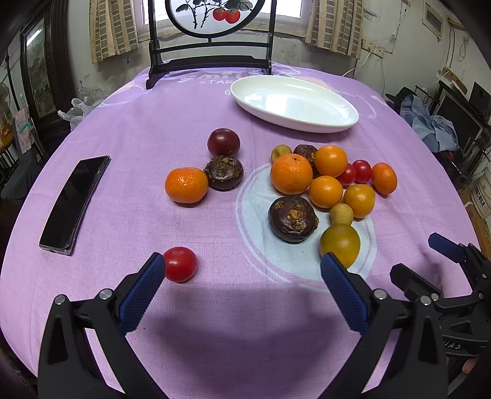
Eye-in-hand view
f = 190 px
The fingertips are 2.9cm off the table.
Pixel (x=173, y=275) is 1.7cm above the table.
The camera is 15.5cm above the table.
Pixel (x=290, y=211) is 2.1cm above the table.
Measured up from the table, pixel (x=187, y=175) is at 3.1cm.
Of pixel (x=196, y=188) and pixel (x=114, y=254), pixel (x=114, y=254) is lower.
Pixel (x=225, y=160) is 1.9cm above the table.
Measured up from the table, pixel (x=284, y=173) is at 2.6cm.
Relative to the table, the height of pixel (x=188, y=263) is 1.8cm.
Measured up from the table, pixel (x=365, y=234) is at 0.0cm.
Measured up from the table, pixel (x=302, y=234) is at 1.6cm.
